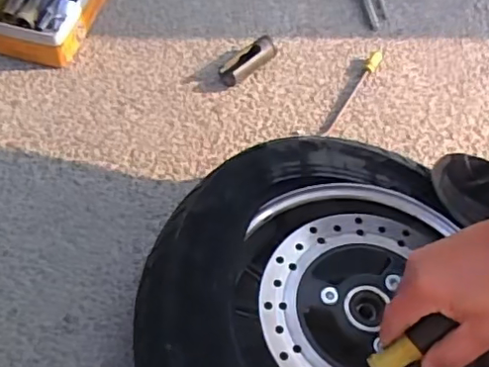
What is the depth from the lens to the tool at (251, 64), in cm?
69.6
